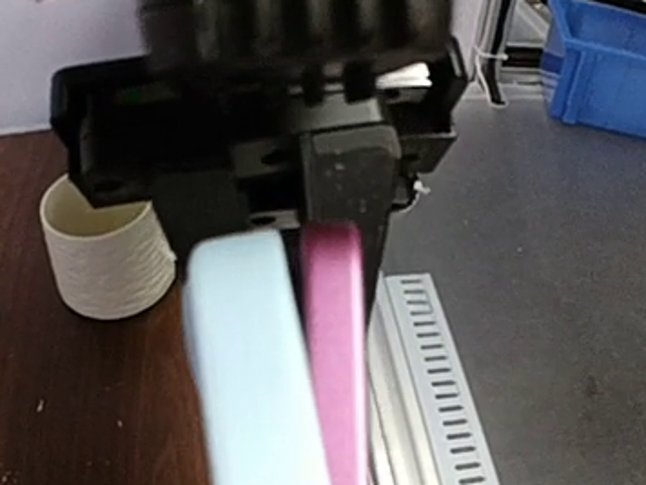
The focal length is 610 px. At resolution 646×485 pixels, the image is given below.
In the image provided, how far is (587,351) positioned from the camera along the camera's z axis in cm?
45.6

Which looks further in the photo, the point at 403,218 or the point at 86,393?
the point at 403,218

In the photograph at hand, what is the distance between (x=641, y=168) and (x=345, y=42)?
26.96 inches

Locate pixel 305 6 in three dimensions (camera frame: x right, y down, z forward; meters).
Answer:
(-0.002, -0.027, 0.066)

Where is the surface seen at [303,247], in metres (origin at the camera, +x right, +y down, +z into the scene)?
(-0.002, 0.001, 0.071)

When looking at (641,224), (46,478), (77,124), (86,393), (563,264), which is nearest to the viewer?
(77,124)

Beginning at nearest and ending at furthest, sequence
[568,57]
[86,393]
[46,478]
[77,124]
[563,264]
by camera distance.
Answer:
[77,124] < [46,478] < [86,393] < [563,264] < [568,57]

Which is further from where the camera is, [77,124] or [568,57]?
[568,57]

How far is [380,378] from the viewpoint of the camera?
0.431 meters

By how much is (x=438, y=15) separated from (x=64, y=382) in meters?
0.423

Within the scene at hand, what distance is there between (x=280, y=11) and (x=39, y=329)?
1.483 feet

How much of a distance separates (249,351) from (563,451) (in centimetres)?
39.9

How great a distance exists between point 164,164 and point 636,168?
0.655 meters

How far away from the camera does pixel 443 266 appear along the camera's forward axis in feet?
1.694

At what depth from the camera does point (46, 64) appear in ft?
2.165

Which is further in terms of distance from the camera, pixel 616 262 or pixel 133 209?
pixel 616 262

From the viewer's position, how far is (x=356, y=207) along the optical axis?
13.3 cm

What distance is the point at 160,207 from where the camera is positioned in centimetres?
13.2

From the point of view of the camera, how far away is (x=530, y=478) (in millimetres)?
376

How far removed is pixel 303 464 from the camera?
5.6 cm

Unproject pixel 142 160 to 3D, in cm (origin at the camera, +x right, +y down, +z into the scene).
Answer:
(-3.9, -1.8, 12.7)

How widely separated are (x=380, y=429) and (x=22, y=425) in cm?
25.4

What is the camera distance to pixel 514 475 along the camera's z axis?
1.245 ft
